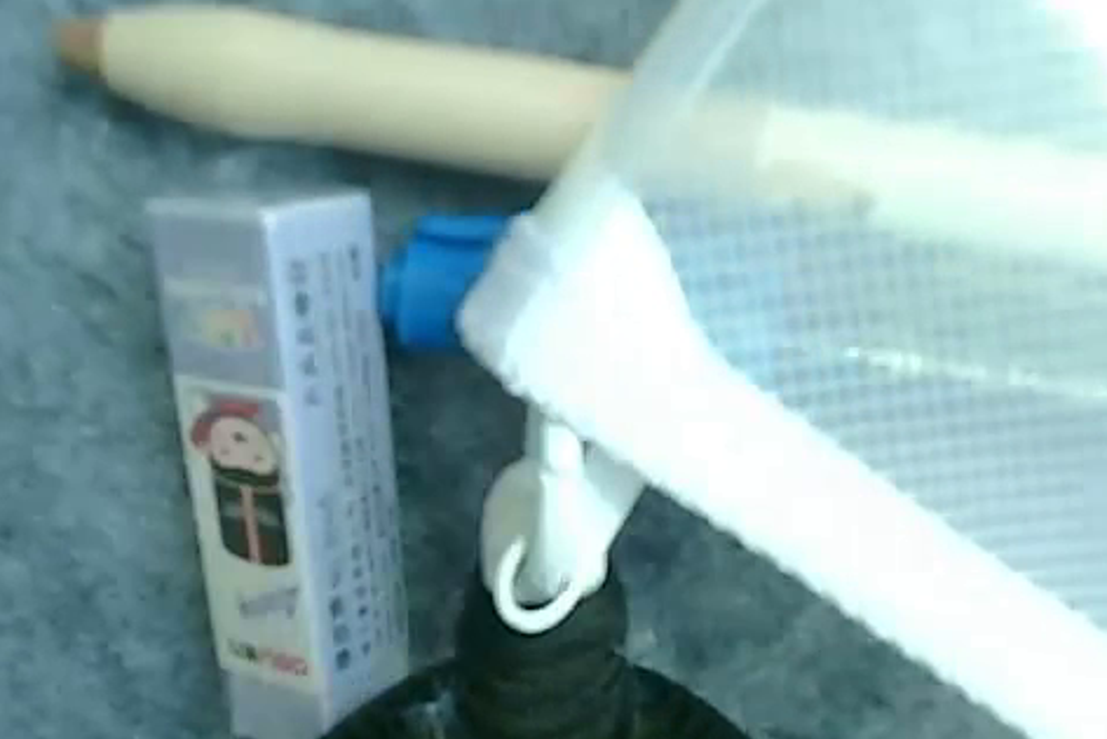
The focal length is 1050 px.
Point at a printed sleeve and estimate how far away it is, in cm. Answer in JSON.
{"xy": [280, 465], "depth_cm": 10.7}
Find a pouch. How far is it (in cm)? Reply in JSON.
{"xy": [983, 308], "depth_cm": 10.9}
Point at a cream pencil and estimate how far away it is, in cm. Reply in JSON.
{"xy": [348, 87], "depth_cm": 9.9}
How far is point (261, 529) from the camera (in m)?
0.110
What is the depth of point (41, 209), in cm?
11.2
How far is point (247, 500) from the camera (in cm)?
10.9
